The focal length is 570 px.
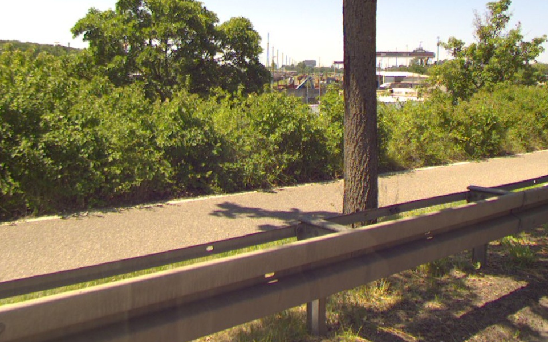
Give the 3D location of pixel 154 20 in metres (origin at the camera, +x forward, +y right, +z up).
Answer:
(12.82, -2.79, 3.39)

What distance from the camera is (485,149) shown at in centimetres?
1294

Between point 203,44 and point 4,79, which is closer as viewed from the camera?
point 4,79

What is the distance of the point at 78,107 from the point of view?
660cm

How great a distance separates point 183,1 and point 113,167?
24.1 feet

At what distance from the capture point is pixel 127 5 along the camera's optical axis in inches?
547

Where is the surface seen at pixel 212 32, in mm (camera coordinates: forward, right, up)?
(14665, -1621, 3539)

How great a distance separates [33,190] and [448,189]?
572 cm

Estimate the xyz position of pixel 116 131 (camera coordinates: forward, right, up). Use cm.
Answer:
(630, -178, 43)

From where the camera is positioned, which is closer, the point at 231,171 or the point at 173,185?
the point at 173,185

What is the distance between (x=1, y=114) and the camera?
18.7 ft

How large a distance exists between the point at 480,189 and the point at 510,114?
7272 millimetres

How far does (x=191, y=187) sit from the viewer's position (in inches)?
285

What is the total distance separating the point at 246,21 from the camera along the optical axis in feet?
50.6

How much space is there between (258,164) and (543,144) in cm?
1071

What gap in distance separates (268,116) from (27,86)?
348 cm

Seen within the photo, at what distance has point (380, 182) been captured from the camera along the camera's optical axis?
8.73 meters

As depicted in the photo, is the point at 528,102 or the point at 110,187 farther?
the point at 528,102

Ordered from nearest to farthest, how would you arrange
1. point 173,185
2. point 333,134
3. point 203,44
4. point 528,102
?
point 173,185 < point 333,134 < point 203,44 < point 528,102

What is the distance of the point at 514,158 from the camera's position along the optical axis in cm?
1277

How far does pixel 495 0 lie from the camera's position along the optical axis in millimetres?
21746

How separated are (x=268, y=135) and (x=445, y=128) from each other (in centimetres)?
537

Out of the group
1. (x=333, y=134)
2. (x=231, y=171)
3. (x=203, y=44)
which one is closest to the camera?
(x=231, y=171)
